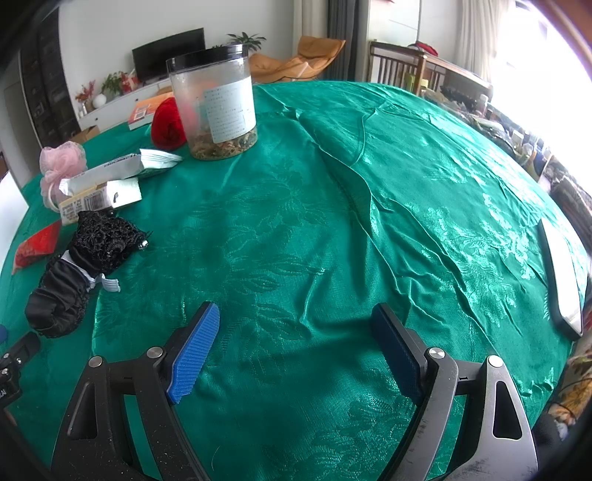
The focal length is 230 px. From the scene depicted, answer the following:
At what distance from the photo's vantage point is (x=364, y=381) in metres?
0.093

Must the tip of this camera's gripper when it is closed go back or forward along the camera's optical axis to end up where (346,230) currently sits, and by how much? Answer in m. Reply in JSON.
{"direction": "forward", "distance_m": 0.023}

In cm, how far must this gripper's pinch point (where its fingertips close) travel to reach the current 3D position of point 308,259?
3.0

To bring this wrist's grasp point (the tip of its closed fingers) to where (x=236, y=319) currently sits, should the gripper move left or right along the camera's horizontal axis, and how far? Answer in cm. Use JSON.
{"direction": "left", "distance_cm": 3.1}

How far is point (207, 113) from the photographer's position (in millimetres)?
178

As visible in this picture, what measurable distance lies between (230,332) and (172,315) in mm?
37

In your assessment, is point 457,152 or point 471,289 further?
point 457,152

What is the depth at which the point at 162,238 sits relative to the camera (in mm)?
151

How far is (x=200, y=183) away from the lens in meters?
0.192

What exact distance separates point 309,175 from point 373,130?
14.9 cm

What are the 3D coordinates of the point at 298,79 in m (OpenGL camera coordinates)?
(0.039, 1.286, -1.446)

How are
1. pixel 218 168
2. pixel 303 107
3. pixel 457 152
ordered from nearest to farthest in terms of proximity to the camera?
pixel 218 168 < pixel 457 152 < pixel 303 107

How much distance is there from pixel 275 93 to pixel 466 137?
0.388 meters

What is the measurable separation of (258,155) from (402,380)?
221mm

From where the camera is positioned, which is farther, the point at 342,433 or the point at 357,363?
the point at 357,363

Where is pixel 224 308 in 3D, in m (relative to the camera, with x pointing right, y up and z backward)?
(-0.038, -0.035, -0.118)

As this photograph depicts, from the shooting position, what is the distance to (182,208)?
0.170 metres

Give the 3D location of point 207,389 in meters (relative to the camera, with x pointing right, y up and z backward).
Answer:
(-0.042, -0.071, -0.090)

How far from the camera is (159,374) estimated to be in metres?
0.057

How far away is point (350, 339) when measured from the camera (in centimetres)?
10.7

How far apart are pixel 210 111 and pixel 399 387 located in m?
0.240

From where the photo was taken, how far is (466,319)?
107 mm

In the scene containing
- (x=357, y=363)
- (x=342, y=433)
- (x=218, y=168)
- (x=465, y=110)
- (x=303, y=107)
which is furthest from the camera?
(x=465, y=110)

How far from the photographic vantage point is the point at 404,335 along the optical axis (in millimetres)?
79

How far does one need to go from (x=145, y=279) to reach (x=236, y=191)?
99mm

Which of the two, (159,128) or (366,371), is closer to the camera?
(366,371)

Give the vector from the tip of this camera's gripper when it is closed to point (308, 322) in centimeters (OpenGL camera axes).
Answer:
(0.6, -0.4, 1.6)
